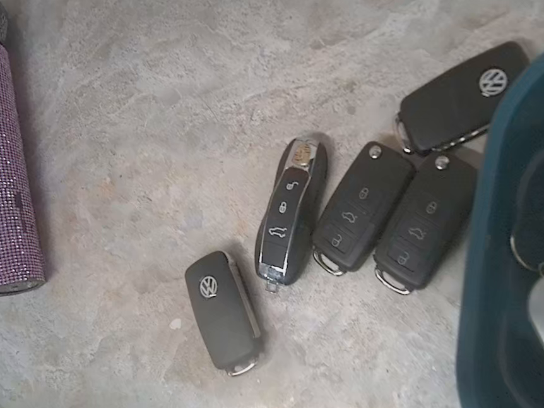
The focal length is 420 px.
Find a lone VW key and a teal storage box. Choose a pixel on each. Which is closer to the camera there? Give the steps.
Lone VW key: pixel (224, 308), depth ≈ 25.4 cm
Teal storage box: pixel (497, 174), depth ≈ 16.0 cm
Depths: 16.0 < 25.4
Answer: teal storage box
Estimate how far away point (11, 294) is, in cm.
33.2
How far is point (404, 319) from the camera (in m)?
0.23
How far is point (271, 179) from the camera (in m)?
0.27
